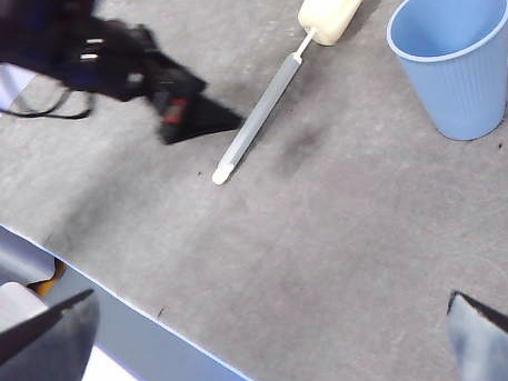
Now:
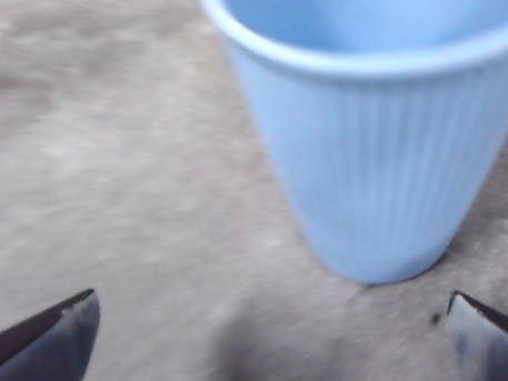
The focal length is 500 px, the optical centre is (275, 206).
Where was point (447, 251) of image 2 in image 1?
[503, 119]
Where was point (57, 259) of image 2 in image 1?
[328, 162]
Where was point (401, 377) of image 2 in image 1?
[487, 168]
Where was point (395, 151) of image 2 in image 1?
[462, 79]
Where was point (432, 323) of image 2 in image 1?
[499, 147]
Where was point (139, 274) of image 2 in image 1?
[366, 159]
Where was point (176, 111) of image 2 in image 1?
[359, 88]
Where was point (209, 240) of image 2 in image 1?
[393, 139]
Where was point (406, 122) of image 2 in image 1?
[463, 70]
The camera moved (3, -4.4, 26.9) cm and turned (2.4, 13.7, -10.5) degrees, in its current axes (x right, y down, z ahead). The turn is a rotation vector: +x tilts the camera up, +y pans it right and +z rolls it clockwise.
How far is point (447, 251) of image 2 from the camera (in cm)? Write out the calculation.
Same point in image 1: (503, 119)
Lens distortion: small
Without the rotation = (503, 119) rotated by (-2.4, -13.7, 10.5) degrees = (379, 175)
Disparity in y = 175 - 251 = -76 px
Pixels from centre = 175 - 206 = -31 px
Depth = (focal length · move down - pixels from centre · move ahead) / disparity = (500 · (-4.4) - (-31) · 26.9) / (-76) = (-2200 - (-833.9)) / (-76) = -1366.1 / (-76) = 18.0 cm
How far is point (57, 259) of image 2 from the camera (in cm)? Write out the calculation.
Same point in image 1: (328, 162)
Lens distortion: small
Without the rotation = (328, 162) rotated by (-2.4, -13.7, 10.5) degrees = (214, 182)
Disparity in x = 214 - 57 = 157 px
Pixels from centre = 214 - 275 = -61 px
Depth = (focal length · move right - pixels from centre · move ahead) / disparity = (500 · 3 - (-61) · 26.9) / 157 = (1500 - (-1640.9)) / 157 = 3140.9 / 157 = 20.0 cm
